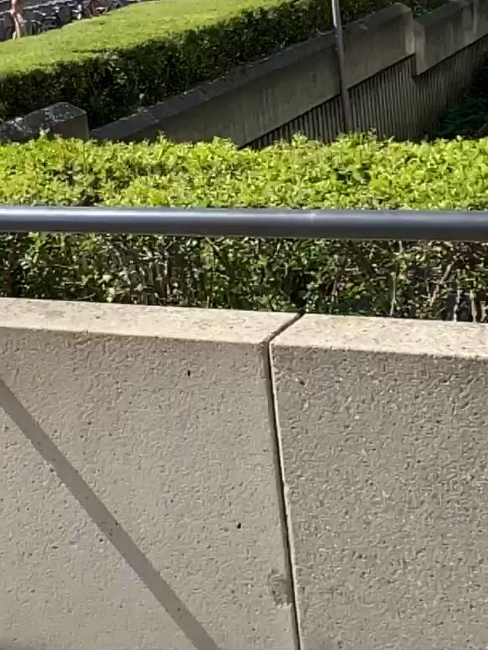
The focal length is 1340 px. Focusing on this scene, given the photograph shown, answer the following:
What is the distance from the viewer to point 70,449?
2.70 meters

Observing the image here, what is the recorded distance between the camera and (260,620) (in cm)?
266

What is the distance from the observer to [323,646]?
2620mm

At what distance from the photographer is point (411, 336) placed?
2.33 metres

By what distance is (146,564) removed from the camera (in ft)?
8.94

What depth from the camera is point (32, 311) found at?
2.67 metres

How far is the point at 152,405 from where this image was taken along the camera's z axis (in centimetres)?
259

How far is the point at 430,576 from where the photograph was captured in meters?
2.47
